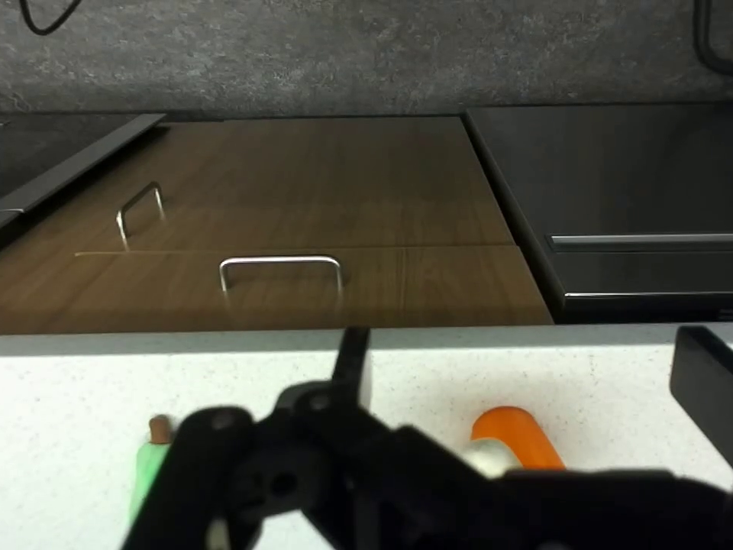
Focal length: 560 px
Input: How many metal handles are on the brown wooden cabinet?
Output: There are two metal handles on the brown wooden cabinet.
Input: What's the camera depth reading for the point at (79, 393)?
Output: 16.7 inches
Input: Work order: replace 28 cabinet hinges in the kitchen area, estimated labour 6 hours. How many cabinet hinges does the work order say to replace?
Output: 28 hinges
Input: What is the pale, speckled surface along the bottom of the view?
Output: It is a countertop.
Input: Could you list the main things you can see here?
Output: I can see a dark gripper, a pale speckled countertop, a brown wooden cabinet with metal handles, a black appliance, a bright orange object and a light green object with a brown tip.
Input: Which object has the greater depth, the point at (447, 43) or the point at (489, 454)?
Output: The point at (447, 43)
